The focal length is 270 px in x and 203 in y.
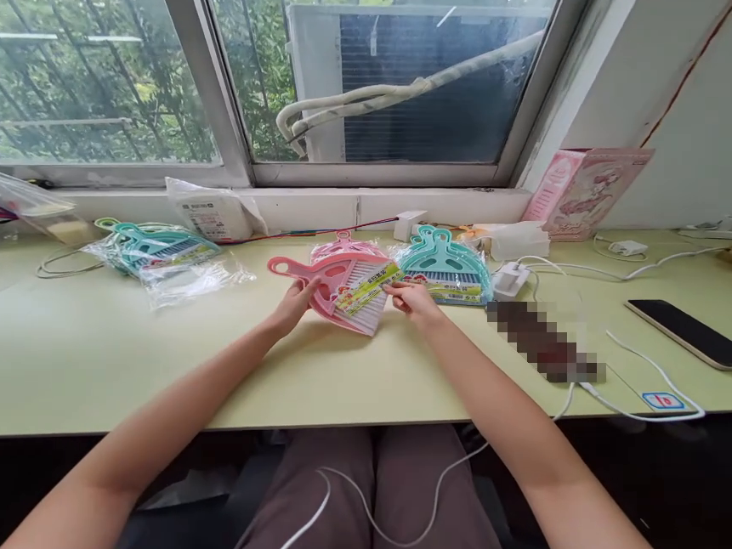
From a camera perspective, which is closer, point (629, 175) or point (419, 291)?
point (419, 291)

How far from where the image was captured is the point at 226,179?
2.261 ft

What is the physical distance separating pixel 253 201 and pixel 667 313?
0.833 meters

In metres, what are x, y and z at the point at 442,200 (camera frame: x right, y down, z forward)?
(0.195, -0.252, 0.691)

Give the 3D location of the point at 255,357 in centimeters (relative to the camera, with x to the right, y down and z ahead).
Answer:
(-13.7, 13.5, 33.5)

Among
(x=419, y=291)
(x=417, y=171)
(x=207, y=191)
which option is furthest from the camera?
(x=417, y=171)

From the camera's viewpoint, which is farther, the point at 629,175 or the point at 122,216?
the point at 122,216

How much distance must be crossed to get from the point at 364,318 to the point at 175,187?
21.20 inches

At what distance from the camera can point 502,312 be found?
1.480 ft

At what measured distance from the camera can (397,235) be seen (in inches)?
27.26

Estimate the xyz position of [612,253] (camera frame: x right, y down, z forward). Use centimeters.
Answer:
(60.6, -6.9, 67.0)

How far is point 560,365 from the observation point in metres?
0.335

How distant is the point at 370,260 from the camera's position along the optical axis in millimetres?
448

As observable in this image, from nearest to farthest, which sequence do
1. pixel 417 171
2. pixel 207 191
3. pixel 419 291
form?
1. pixel 419 291
2. pixel 207 191
3. pixel 417 171

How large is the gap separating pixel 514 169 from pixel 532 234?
29.1 centimetres

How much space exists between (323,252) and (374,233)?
0.199 meters

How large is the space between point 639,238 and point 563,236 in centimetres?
23.1

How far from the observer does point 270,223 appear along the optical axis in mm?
707

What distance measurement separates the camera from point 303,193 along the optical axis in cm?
68.2

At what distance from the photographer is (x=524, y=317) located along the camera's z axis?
0.423m

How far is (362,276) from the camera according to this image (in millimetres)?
437

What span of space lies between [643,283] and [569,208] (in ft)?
0.850
